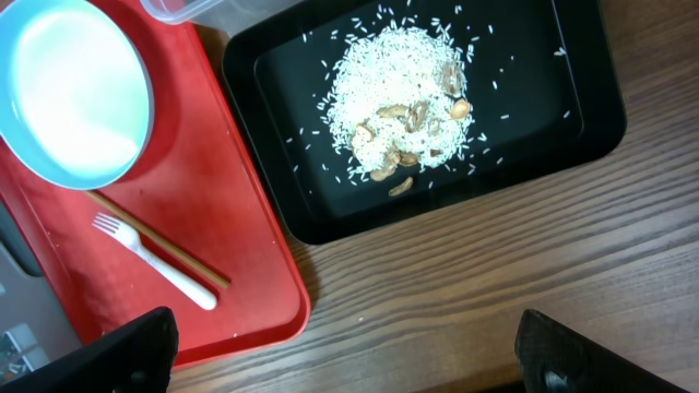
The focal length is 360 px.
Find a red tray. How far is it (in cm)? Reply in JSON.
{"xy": [190, 191], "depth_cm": 36.2}
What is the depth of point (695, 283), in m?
0.300
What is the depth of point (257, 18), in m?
0.305
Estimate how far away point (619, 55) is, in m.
0.270
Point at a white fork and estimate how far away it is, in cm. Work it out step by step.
Position in the image: (105, 223)
Edge pixels: (97, 215), (215, 304)
Apparent size = sqrt((215 - 97)^2 + (304 - 215)^2) = 148 px
True size ≈ 16.6 cm
Distance = focal length * true size / apparent size = 360 * 16.6 / 148 = 40.4 cm
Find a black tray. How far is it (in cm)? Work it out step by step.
Position in the image: (552, 85)
Edge pixels: (247, 142), (605, 36)
Apparent size = sqrt((605 - 247)^2 + (142 - 36)^2) = 373 px
True size ≈ 27.7 cm
Distance = focal length * true size / apparent size = 360 * 27.7 / 373 = 26.7 cm
